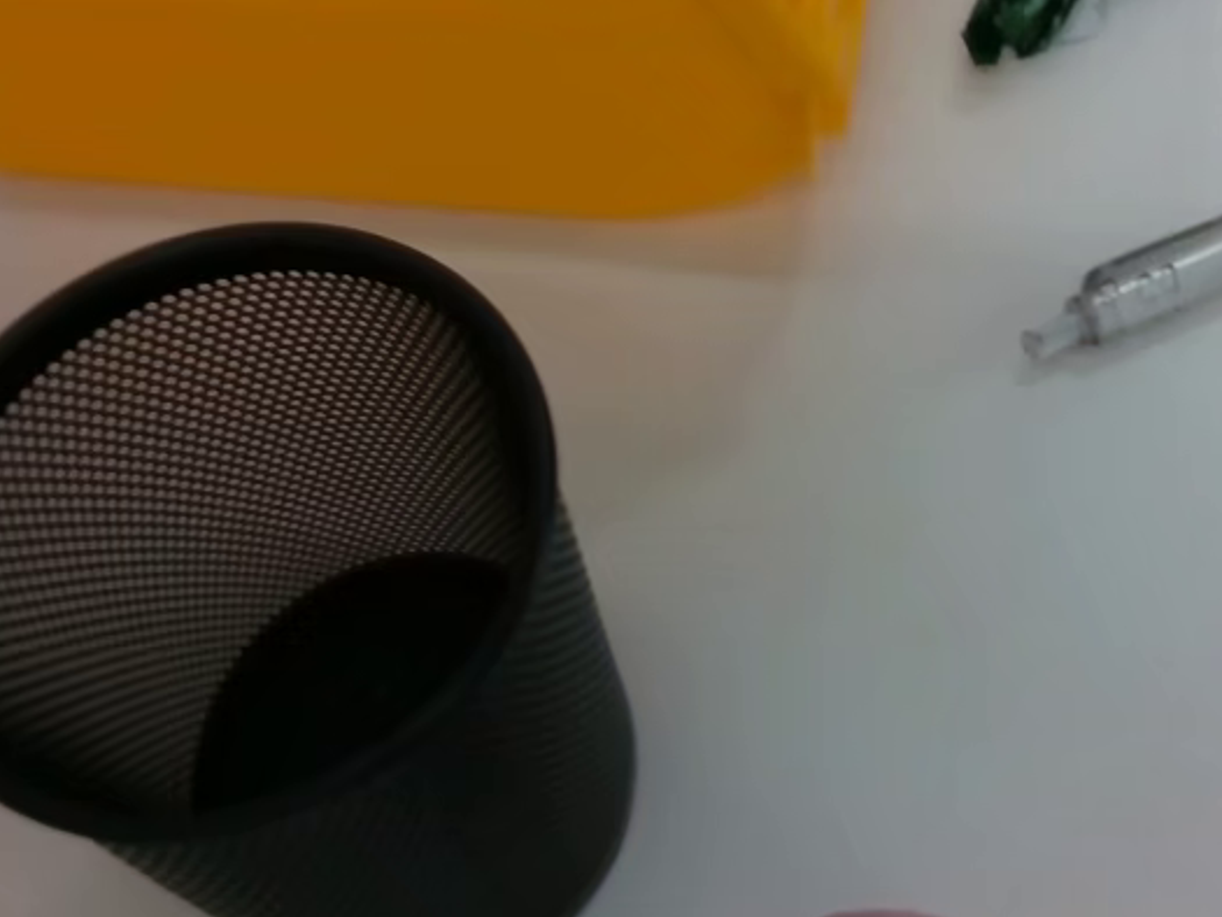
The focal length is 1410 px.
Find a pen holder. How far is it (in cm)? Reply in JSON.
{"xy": [238, 601], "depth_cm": 25.1}
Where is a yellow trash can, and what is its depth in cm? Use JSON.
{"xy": [585, 59], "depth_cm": 27.0}
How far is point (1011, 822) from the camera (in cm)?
24.3
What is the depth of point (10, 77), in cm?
30.8
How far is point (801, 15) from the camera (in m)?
0.25
